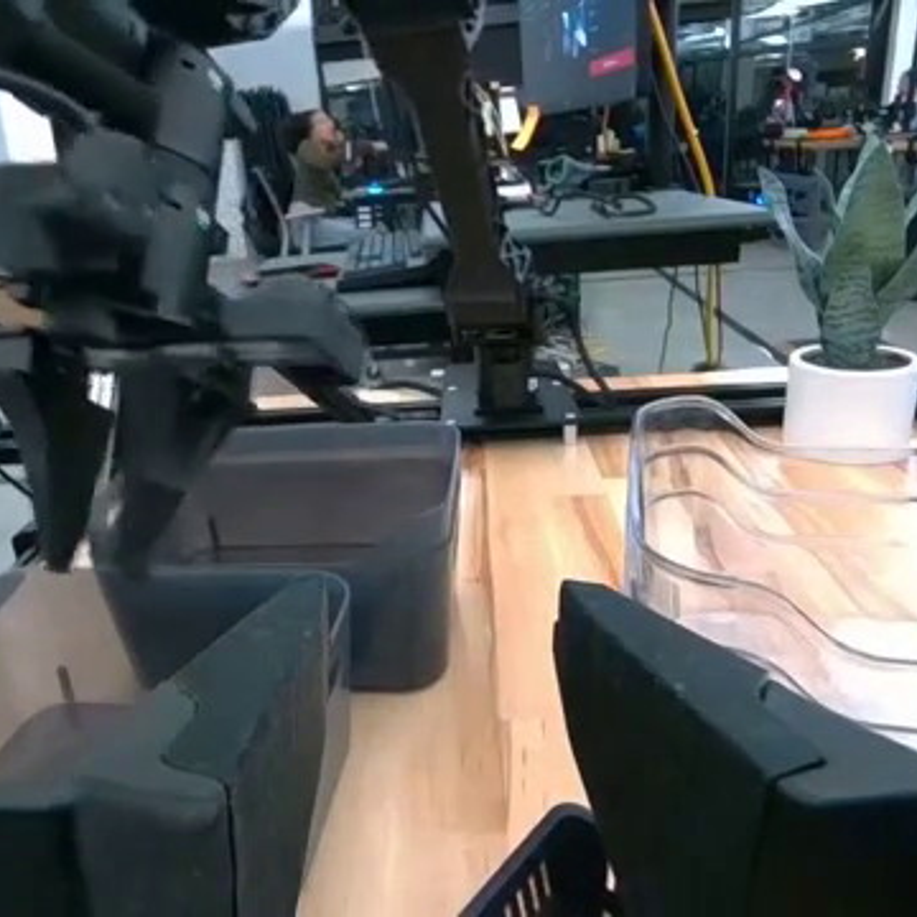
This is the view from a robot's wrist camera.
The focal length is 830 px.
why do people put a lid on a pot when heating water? It traps heat and steam so the water boils faster.
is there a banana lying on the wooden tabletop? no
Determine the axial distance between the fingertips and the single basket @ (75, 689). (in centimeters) 28.6
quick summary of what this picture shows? A robot workspace with open black gripper jaws over a wooden table holding plastic bins and a potted plant, with another robot arm on the left and an office or lab behind.
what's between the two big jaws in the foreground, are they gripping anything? nothing, they're open and empty
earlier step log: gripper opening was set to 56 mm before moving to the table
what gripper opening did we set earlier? 56 mm
